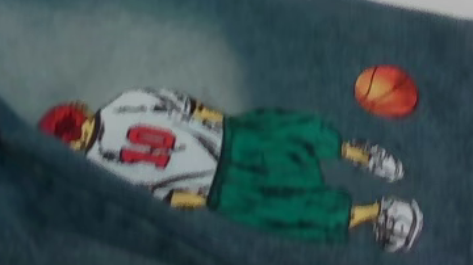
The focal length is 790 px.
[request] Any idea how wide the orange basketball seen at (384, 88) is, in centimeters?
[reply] 2.6 cm
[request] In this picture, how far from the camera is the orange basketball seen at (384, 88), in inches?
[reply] 13.9 in
